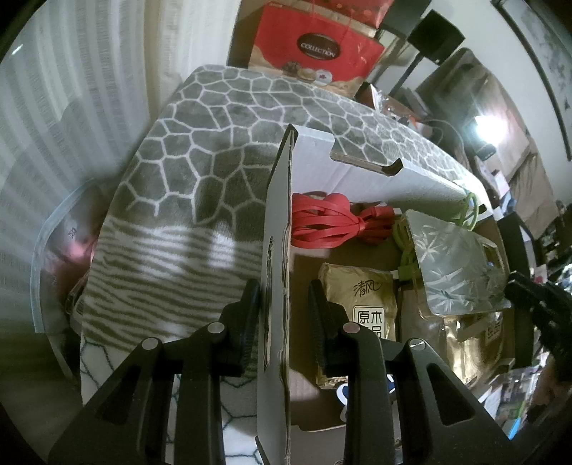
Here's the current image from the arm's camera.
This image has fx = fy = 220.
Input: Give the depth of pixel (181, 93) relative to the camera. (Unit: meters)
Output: 0.182 m
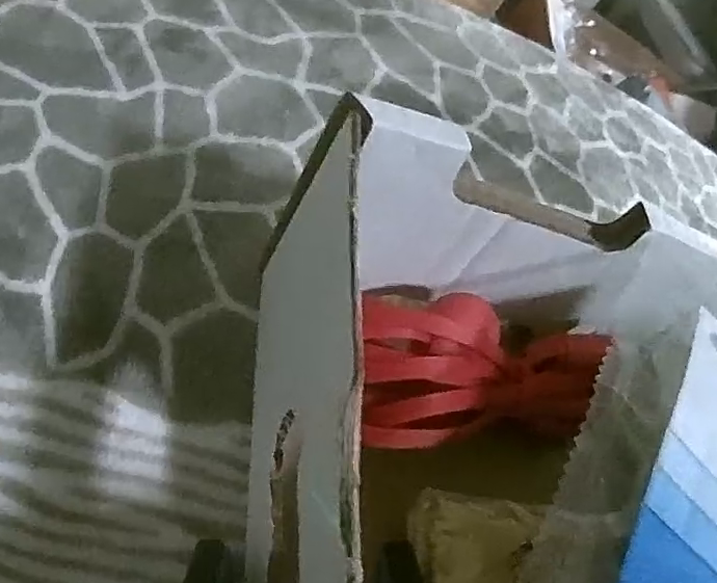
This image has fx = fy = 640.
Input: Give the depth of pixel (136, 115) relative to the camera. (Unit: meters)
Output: 0.180 m
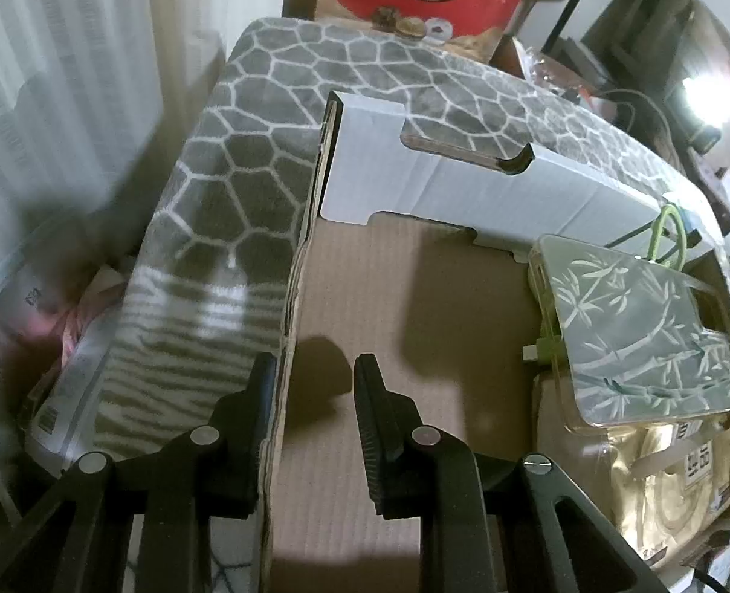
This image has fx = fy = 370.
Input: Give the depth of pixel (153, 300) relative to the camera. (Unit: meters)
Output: 0.132 m
